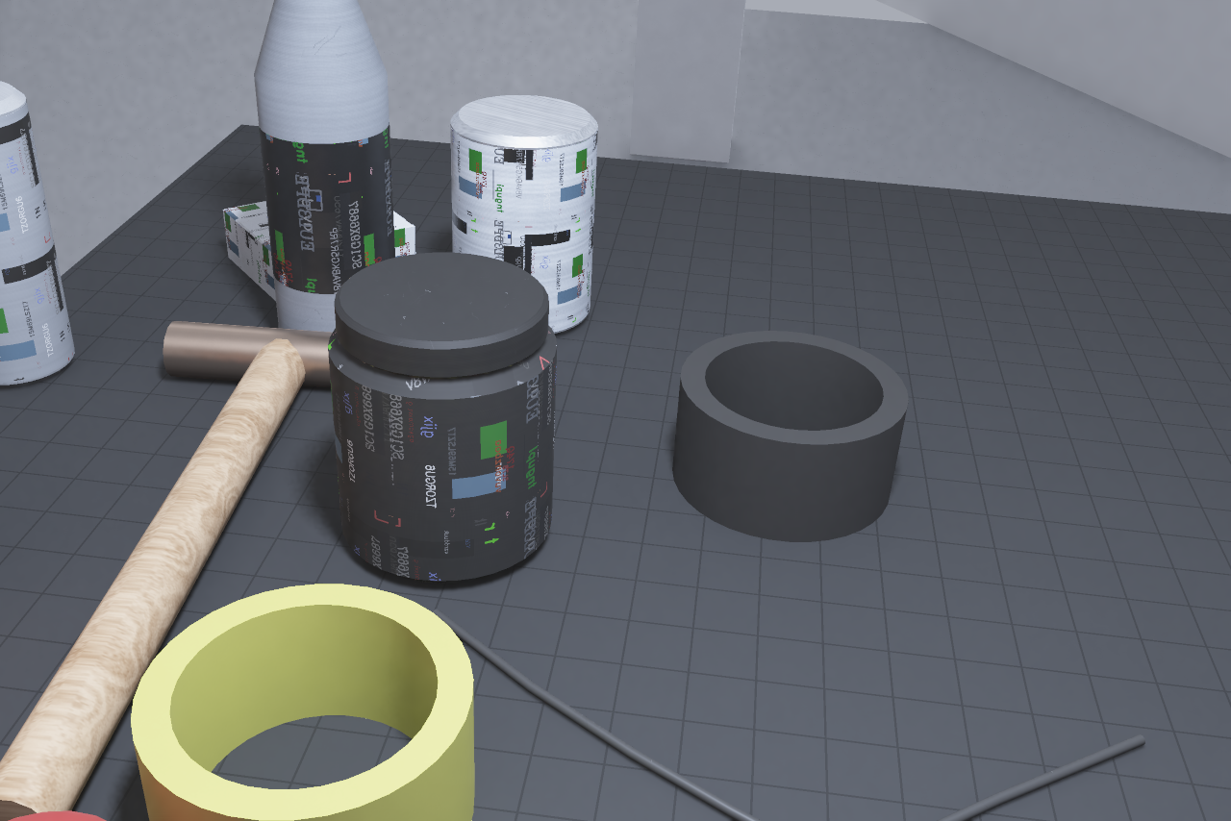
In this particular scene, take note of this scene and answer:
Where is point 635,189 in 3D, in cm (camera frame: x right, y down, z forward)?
(1.3, -14.9, 85.5)

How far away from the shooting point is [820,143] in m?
3.498

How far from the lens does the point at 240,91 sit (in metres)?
3.632

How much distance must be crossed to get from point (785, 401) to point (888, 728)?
191 mm

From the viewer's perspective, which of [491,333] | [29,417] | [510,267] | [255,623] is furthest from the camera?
[29,417]

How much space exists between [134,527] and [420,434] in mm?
145

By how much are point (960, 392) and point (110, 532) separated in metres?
0.403

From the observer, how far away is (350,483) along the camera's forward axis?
47.5 centimetres

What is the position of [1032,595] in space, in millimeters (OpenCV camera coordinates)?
(165, 73, 500)

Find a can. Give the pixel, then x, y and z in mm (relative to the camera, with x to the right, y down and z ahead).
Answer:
(528,193), at (-42, -106, 616)

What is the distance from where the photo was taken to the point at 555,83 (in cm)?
385.7

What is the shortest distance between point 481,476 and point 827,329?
0.292 metres

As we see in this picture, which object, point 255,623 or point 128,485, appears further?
point 128,485

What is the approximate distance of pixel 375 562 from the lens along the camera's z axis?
19.07 inches

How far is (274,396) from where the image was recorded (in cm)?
56.0

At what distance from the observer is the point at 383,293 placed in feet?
1.517

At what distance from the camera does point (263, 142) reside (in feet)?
1.909

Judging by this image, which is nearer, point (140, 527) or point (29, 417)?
point (140, 527)
